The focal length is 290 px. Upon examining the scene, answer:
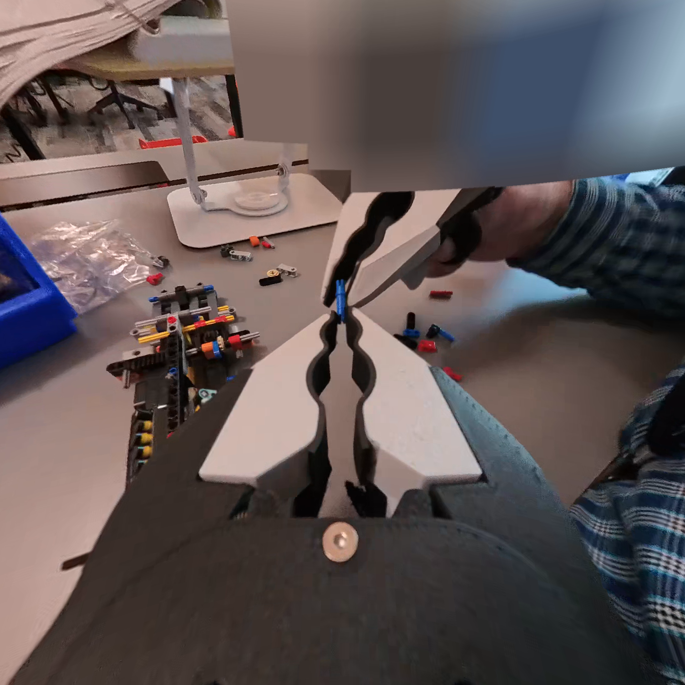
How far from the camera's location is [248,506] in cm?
5.9

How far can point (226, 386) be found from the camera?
87 millimetres

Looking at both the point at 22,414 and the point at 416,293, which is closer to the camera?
the point at 22,414

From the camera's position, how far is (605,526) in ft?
0.503

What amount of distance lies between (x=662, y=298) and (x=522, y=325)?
0.341 feet

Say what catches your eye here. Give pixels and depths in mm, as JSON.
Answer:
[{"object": "grey table", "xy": [519, 370], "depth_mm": 252}, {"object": "crumpled plastic bag", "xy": [89, 255], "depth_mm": 303}, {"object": "small blue pin", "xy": [340, 298], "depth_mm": 152}]

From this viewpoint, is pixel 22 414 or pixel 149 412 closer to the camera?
pixel 149 412

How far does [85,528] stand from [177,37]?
34.5cm

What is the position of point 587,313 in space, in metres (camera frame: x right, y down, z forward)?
(0.261, -0.031, 0.306)

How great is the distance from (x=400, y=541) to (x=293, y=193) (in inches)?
18.71

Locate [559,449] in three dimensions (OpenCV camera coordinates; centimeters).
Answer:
(15.7, 7.7, 20.8)

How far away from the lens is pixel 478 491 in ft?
0.199

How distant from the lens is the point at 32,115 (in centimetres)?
280.6

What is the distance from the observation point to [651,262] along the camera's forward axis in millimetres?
225

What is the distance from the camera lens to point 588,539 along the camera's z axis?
150 mm

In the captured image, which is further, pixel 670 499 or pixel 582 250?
pixel 582 250

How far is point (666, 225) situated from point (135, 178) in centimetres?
63.5

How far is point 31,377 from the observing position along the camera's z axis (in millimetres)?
220
